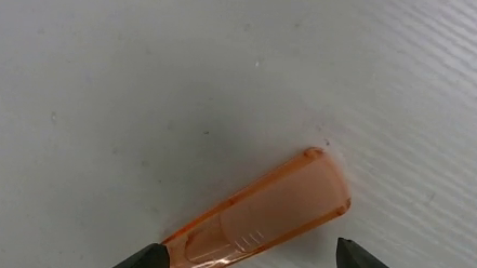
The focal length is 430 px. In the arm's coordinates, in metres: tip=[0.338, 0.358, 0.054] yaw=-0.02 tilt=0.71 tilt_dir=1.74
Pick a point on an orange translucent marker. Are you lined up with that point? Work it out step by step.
Orange translucent marker: at (260, 216)
Where the gripper would land if it went straight down: (258, 240)
Error right in the image ≈ 0.001 m
Error up in the image ≈ 0.010 m
Image right, in the arm's axes = (cos(yaw), sin(yaw)) = (cos(-0.02), sin(-0.02)) = (1.000, -0.020)
Image up, in the arm's axes = (-sin(yaw), cos(yaw)) = (0.020, 1.000)
Move = error right · image right + error up · image up = 0.001 · (1.000, -0.020) + 0.010 · (0.020, 1.000) = (0.001, 0.010) m
Target = tip + move = (0.338, 0.358) + (0.001, 0.010) = (0.339, 0.368) m
Length of the move = √(0.001² + 0.010²) = 0.010 m
Lined up (within 0.02 m)? 0.010 < 0.02, so yes
